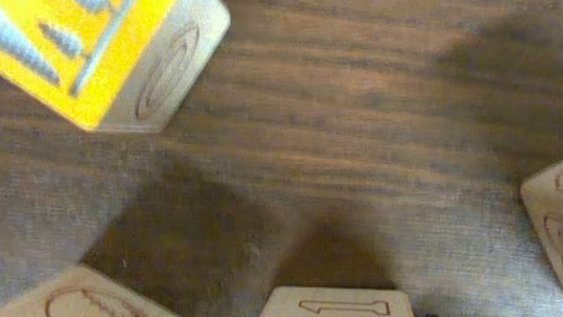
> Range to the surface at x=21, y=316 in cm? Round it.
Looking through the camera, the surface at x=21, y=316 is about 8 cm away.
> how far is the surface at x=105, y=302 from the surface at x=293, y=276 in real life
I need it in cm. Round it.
distance from the surface at x=293, y=276 to the surface at x=105, y=302 is roughly 4 cm
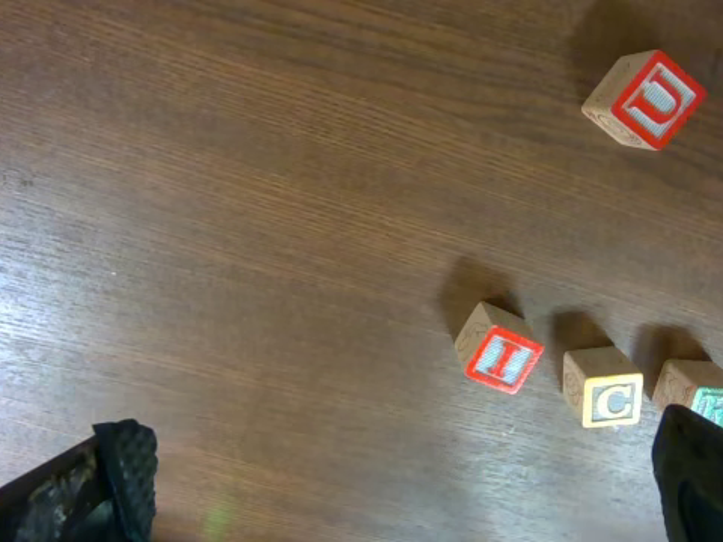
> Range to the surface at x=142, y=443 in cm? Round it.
Looking through the camera, the surface at x=142, y=443 is about 9 cm away.
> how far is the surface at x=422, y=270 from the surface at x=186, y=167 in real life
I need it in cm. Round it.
distance from the surface at x=186, y=167 to the surface at x=422, y=270 is roughly 13 cm
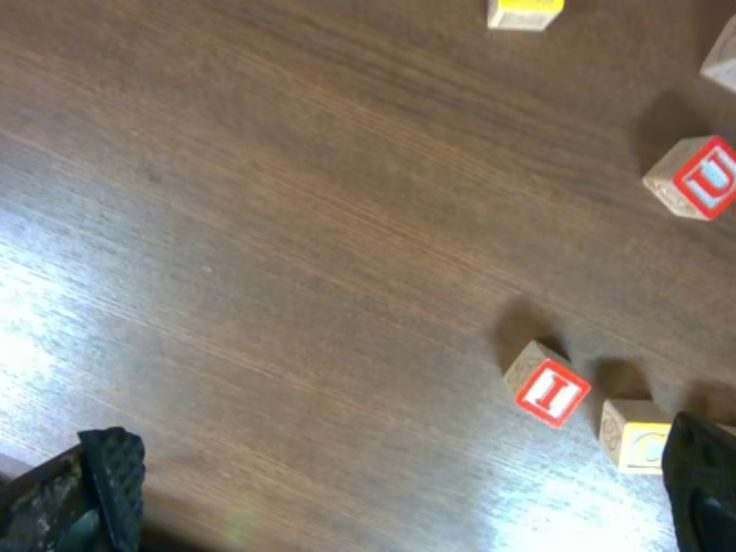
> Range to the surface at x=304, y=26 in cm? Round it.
Looking through the camera, the surface at x=304, y=26 is about 26 cm away.
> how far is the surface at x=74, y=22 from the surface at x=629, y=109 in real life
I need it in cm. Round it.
distance from the surface at x=629, y=109 to the surface at x=74, y=22 is roughly 30 cm
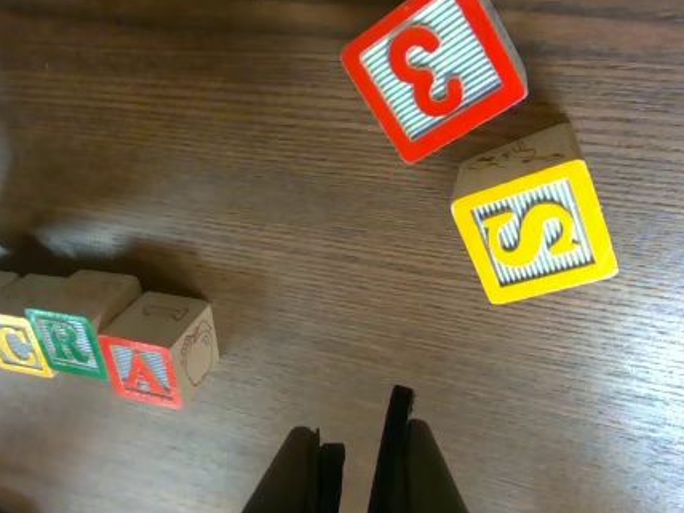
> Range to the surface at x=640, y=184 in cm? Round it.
Looking through the camera, the surface at x=640, y=184 is about 14 cm away.
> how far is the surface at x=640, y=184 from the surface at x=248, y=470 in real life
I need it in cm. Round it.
distance from the surface at x=248, y=470 to the surface at x=640, y=184 is roughly 20 cm
